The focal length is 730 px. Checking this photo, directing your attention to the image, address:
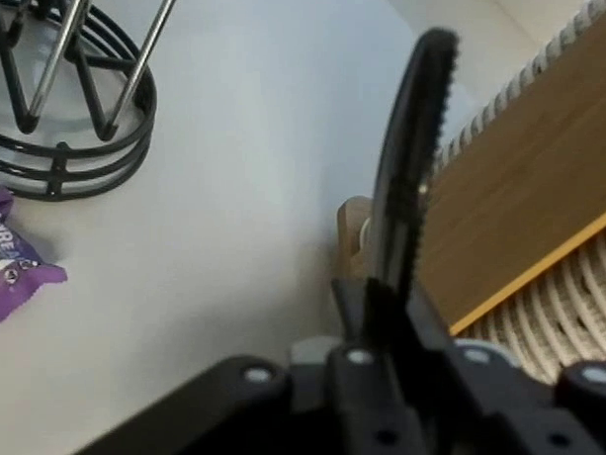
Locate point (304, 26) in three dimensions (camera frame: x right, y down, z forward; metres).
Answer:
(0.000, -0.189, 0.694)

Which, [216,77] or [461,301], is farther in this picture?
[216,77]

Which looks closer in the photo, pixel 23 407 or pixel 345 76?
pixel 23 407

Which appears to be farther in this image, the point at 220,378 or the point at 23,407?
the point at 23,407

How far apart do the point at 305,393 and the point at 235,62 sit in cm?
49.8

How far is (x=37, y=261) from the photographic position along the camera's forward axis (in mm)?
351

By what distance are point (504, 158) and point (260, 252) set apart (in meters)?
0.173

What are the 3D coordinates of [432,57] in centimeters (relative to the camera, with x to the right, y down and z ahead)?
(2.2, -3.0, 13.2)

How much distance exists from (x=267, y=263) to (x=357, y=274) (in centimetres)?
6.0

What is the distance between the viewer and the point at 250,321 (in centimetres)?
43.4

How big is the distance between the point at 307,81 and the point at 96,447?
0.560m

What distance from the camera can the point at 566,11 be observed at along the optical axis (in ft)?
3.228

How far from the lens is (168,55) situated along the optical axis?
1.808 ft

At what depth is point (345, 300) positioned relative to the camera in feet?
0.511

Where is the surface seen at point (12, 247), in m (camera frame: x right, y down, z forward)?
(-0.146, 0.010, 0.352)

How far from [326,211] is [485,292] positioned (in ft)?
0.692

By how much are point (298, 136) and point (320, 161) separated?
0.028 metres

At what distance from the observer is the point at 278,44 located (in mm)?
647

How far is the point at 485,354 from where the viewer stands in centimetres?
13.2

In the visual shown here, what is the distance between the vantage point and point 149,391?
1.202 ft

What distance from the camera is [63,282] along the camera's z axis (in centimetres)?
37.6

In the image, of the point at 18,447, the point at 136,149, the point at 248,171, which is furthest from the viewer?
the point at 248,171

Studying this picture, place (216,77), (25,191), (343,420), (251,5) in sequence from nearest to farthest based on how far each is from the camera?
1. (343,420)
2. (25,191)
3. (216,77)
4. (251,5)
